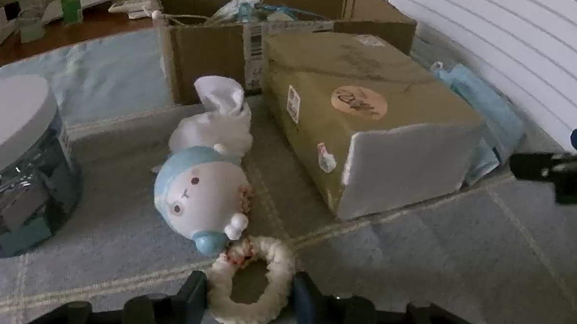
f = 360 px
### Wider than 8.9 centimeters? I mean the pale blue plush doll.
No

### Depth reading at the cream fluffy scrunchie, in cm? Roughly is fine. Number only.
14

### what depth is the pale blue plush doll at
In cm, please. Roughly is fine. Number only.
16

